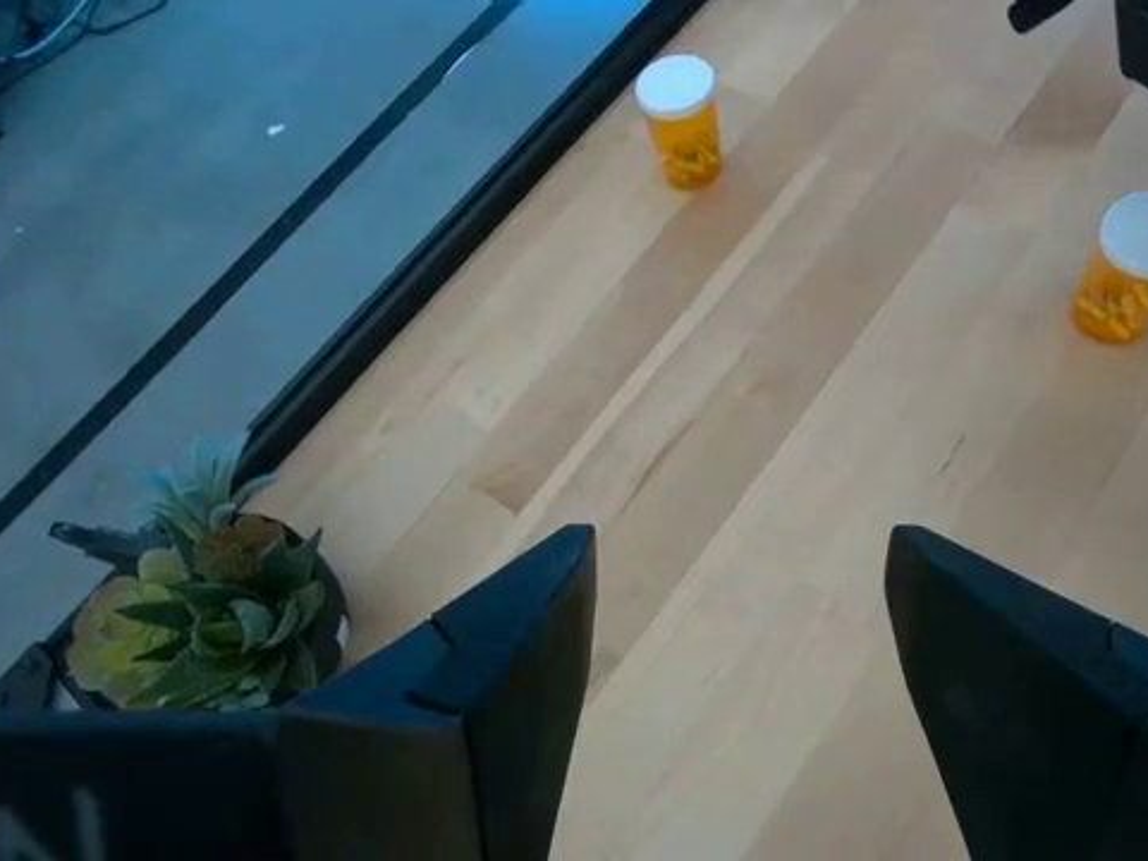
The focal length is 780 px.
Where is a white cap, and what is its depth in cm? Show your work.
Pixel: (675, 84)
Opposite edges: (637, 87), (713, 87)
Span in pixels = 713 − 637 = 76 px
True span ≈ 4.4 cm
Distance from the camera = focal length × true span ÷ span in pixels = 780 × 4.4 ÷ 76 = 45.2 cm
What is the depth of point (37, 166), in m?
2.122
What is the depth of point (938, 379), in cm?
40.5
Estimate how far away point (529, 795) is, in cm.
8.5
